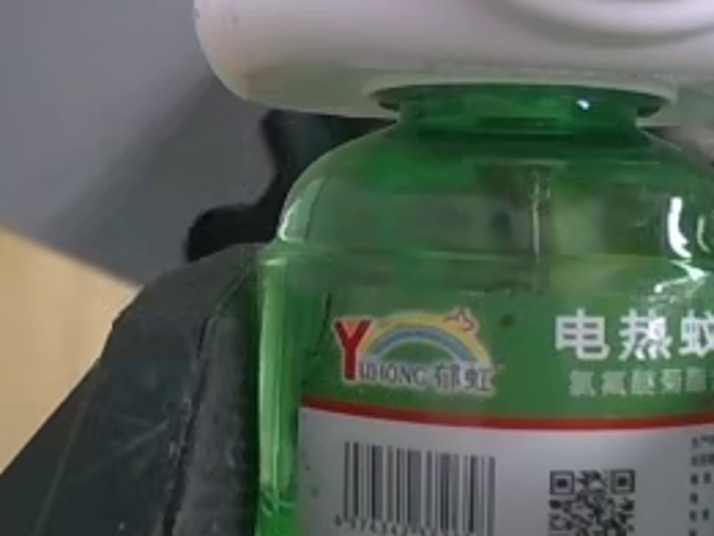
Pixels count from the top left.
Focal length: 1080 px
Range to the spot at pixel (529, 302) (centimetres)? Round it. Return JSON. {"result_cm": 8}
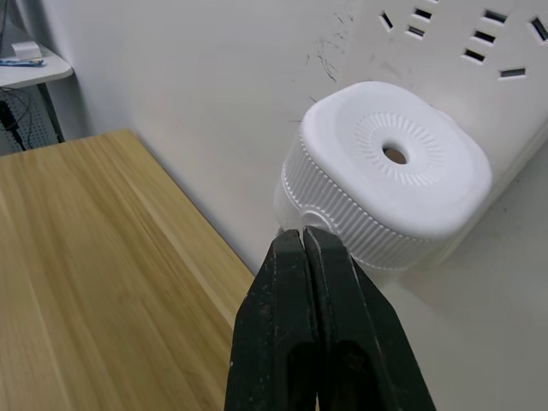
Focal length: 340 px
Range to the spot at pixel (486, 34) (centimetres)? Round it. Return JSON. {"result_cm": 11}
